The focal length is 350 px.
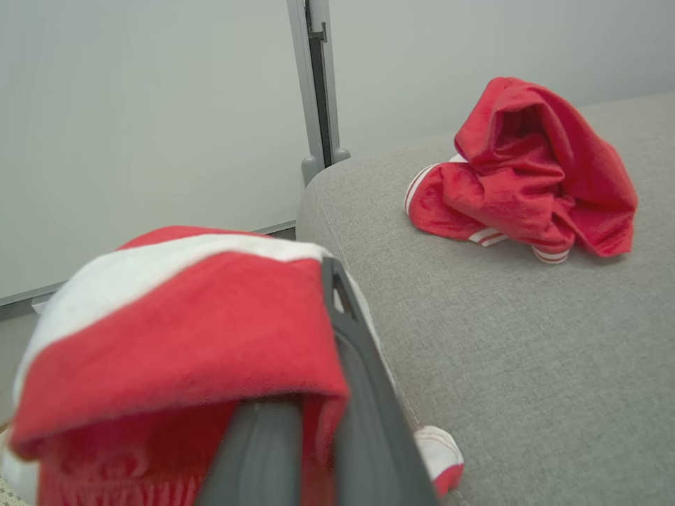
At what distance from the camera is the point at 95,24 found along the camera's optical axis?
539mm

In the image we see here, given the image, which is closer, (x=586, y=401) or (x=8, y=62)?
(x=586, y=401)

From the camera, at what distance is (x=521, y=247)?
298 mm

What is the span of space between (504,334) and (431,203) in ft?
0.458

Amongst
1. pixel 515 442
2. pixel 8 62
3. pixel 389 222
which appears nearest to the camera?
pixel 515 442

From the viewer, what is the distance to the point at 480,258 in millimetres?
297

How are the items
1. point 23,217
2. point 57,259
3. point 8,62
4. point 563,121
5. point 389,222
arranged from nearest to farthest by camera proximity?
point 563,121, point 389,222, point 8,62, point 23,217, point 57,259

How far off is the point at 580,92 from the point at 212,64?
921mm

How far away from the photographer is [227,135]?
718 mm

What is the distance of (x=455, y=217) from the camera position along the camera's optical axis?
0.321 metres

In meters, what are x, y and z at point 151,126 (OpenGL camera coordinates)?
(-0.372, 0.253, -0.660)

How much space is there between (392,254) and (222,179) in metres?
0.568

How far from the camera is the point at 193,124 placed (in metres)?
0.683

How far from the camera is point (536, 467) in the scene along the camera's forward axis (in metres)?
0.187

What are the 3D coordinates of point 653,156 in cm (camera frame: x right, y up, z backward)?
(35.6, 10.9, -38.3)

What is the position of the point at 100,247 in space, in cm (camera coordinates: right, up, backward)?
(-55.2, 1.4, -76.6)

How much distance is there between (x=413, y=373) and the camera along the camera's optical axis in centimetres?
24.4

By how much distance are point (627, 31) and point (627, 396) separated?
104.2cm

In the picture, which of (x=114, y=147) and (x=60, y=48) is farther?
(x=114, y=147)

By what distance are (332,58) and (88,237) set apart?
0.669 metres

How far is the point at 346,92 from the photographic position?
743 millimetres

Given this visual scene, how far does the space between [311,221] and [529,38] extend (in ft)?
2.381
